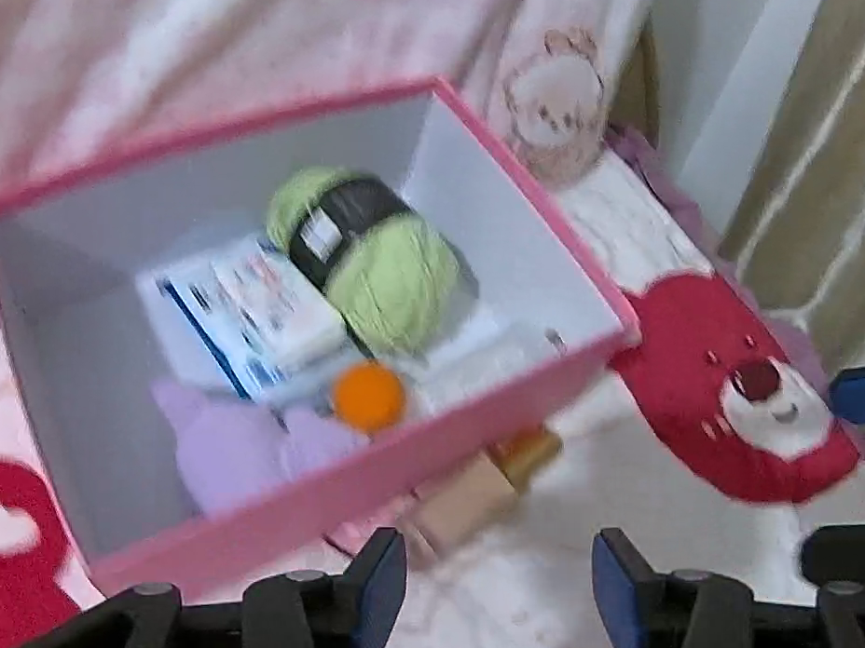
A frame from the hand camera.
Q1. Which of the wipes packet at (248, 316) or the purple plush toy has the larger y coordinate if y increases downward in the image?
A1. the purple plush toy

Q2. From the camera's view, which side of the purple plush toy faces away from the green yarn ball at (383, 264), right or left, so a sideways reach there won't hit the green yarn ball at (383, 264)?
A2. left

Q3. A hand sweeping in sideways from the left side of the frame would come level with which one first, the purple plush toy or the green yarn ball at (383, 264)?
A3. the purple plush toy

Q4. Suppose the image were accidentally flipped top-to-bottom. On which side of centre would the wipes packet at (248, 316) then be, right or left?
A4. left

